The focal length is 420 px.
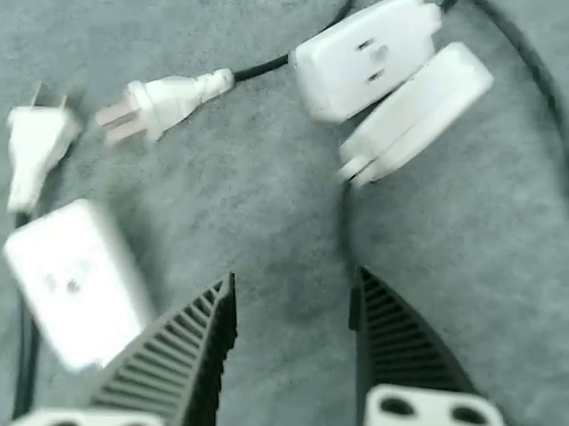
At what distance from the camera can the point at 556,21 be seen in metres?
0.184

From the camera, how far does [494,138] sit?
172 mm

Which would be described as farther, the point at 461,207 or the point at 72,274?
the point at 461,207

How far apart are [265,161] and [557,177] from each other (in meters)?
0.116

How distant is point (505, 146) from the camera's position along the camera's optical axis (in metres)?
0.171

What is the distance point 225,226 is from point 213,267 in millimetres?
17

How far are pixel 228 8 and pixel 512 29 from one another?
0.408 feet

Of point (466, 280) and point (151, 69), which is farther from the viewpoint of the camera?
point (151, 69)

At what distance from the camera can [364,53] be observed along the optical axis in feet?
0.502

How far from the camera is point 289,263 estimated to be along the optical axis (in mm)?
160

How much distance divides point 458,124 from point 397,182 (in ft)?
0.119

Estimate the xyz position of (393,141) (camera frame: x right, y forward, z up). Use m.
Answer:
(0.037, 0.143, 0.024)

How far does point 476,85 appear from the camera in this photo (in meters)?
0.145

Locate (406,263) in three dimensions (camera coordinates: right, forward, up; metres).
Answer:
(0.046, 0.160, -0.019)

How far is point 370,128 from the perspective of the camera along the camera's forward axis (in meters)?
0.143

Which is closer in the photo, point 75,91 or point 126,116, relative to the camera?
point 126,116

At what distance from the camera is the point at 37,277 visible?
135 millimetres

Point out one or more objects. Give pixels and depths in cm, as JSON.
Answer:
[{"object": "white outlet block", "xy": [364, 53], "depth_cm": 15.3}, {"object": "white outlet socket", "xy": [71, 279], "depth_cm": 13.6}, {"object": "corded plug", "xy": [165, 101], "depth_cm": 15.8}]
